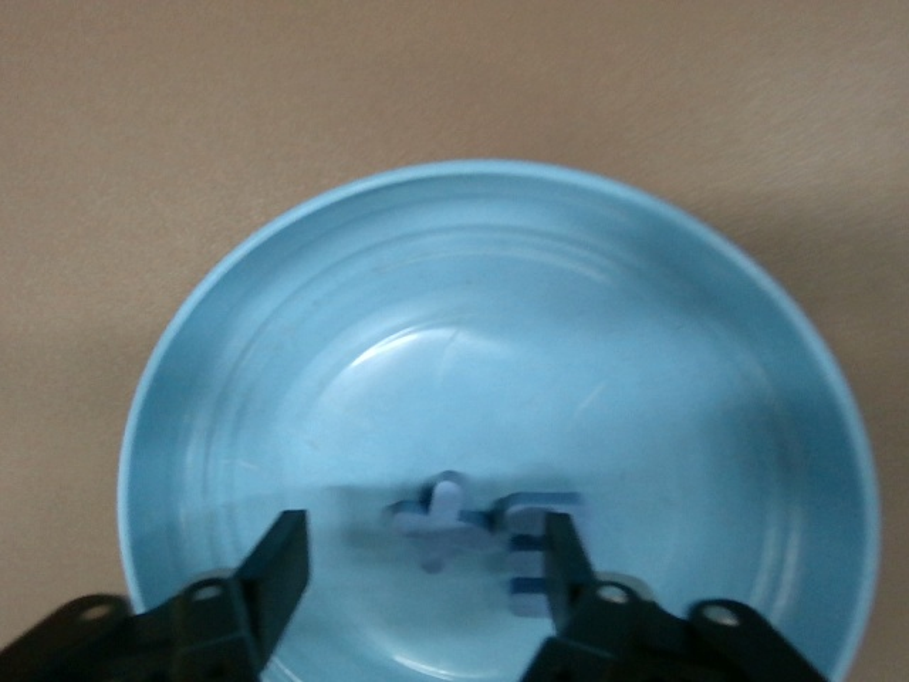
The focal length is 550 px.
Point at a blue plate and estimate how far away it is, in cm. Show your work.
Pixel: (497, 171)
Edge pixels: (128, 421), (861, 421)
Size in the image = 861 - 128 = 733 px
True size ≈ 18.6 cm
Distance = focal length · true size / size in the image = 550 · 18.6 / 733 = 14.0 cm
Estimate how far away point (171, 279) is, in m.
0.169
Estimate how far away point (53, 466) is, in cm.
18.2
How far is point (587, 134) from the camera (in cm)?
15.3
